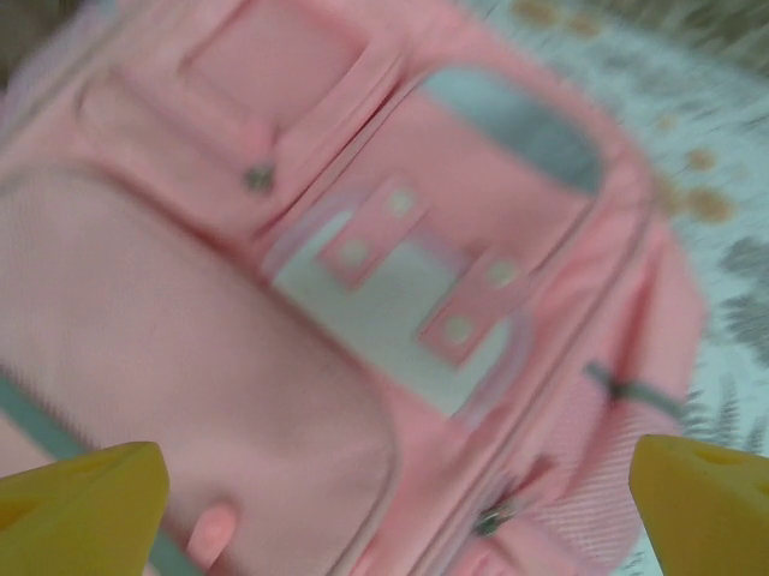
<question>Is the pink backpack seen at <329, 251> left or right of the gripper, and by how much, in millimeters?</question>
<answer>Left: 29 millimeters</answer>
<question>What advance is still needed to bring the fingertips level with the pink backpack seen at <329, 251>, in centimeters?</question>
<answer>13.2 centimeters</answer>
